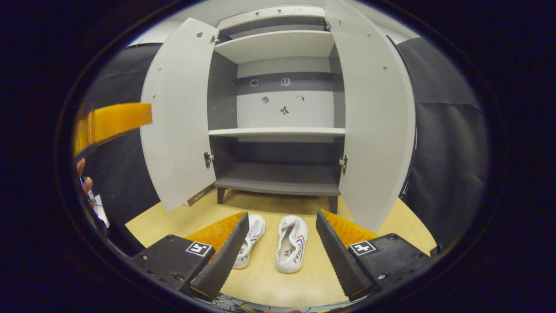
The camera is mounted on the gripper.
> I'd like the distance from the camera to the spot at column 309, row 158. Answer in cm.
The spot at column 309, row 158 appears at a camera distance of 65.8cm.
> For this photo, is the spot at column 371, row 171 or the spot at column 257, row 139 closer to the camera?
Looking at the spot at column 371, row 171 and the spot at column 257, row 139, the camera sits closer to the spot at column 371, row 171.
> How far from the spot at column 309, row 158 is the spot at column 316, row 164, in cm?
The direct distance between the spot at column 316, row 164 and the spot at column 309, row 158 works out to 4.5cm.
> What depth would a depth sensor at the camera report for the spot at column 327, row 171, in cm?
By my estimate, the spot at column 327, row 171 is 55.4cm from the camera.
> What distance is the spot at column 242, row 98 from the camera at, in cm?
From where the picture was taken, the spot at column 242, row 98 is about 65.7cm away.
